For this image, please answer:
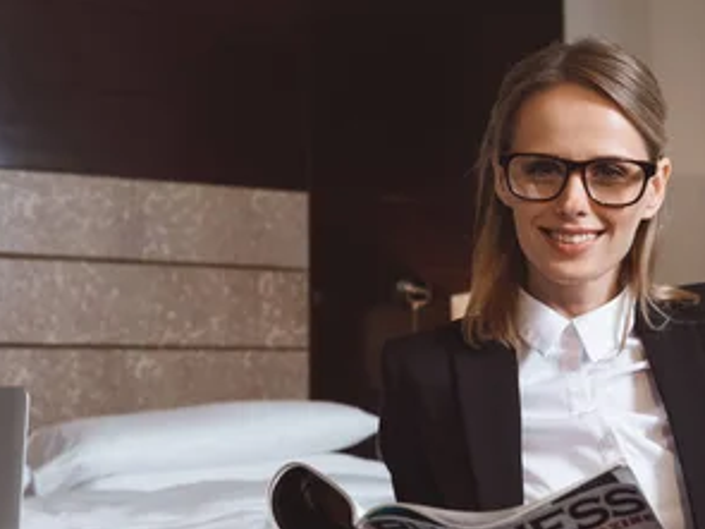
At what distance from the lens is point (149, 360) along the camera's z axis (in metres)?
3.53

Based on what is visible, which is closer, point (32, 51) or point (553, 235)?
point (553, 235)

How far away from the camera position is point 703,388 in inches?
52.0

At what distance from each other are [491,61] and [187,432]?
1.84 m

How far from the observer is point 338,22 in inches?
155

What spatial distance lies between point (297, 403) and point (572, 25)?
1.89 metres

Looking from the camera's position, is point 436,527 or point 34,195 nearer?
point 436,527

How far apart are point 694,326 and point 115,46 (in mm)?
2493

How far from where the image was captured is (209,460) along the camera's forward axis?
2.86m

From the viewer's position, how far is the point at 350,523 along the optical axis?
1.07m

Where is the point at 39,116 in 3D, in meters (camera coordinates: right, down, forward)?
(-0.78, -0.37, 3.45)

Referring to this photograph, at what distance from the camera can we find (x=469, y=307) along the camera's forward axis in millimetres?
1455

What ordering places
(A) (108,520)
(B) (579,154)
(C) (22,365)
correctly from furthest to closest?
1. (C) (22,365)
2. (A) (108,520)
3. (B) (579,154)

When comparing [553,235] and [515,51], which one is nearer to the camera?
[553,235]

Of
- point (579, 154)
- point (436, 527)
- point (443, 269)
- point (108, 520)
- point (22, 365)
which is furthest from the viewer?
point (443, 269)

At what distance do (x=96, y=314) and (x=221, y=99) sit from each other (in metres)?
0.69

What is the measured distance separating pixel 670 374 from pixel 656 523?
353 millimetres

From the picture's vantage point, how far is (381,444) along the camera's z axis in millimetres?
1435

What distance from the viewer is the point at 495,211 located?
1.51m

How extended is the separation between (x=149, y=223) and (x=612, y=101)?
231cm

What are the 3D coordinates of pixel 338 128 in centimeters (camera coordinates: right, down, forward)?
(-4, -39, 391)

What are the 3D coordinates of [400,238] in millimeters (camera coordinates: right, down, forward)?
(140, -77, 3968)

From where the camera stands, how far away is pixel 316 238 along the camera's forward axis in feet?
12.5
